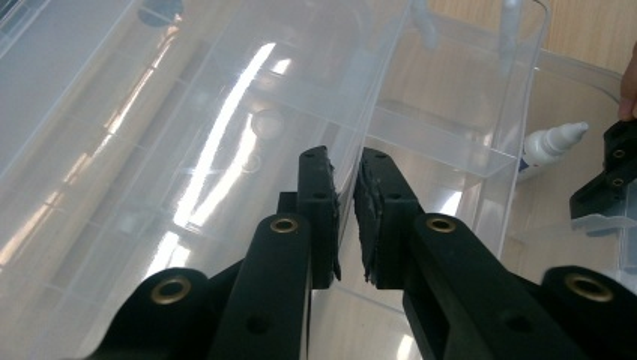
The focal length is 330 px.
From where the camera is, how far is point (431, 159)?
304 mm

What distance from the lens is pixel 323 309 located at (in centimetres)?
26.4

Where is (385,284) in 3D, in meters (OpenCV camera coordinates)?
(0.018, 0.028, 0.085)

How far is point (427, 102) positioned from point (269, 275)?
30.8 centimetres

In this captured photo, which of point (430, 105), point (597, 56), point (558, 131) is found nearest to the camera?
point (558, 131)

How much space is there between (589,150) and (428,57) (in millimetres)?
181

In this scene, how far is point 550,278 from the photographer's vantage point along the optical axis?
0.198ft

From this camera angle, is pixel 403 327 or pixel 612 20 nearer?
pixel 403 327

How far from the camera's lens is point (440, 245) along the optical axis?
6.7 cm

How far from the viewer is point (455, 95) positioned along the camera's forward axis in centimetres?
32.9

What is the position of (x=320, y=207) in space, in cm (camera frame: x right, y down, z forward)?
(0.1, 0.7, 8.4)

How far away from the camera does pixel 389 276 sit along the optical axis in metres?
0.085

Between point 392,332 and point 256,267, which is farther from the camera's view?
point 392,332

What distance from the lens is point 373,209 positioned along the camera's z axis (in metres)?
0.089

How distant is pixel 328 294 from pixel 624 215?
20.7 centimetres

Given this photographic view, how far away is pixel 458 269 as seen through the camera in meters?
0.060

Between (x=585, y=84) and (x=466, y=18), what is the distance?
5.51 inches
